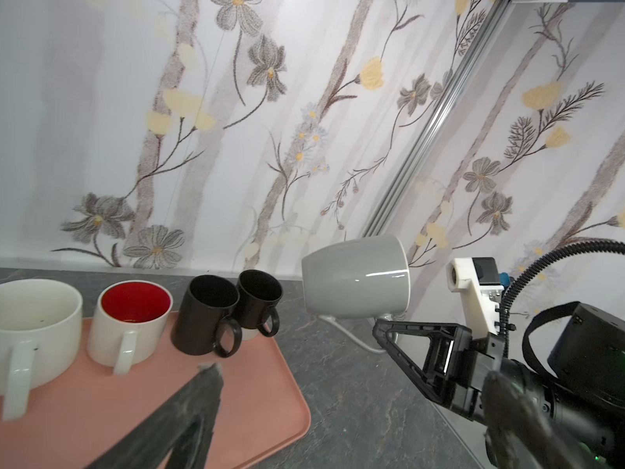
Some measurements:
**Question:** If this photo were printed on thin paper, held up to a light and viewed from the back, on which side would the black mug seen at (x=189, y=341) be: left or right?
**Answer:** right

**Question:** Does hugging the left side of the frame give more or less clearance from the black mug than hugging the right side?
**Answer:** less

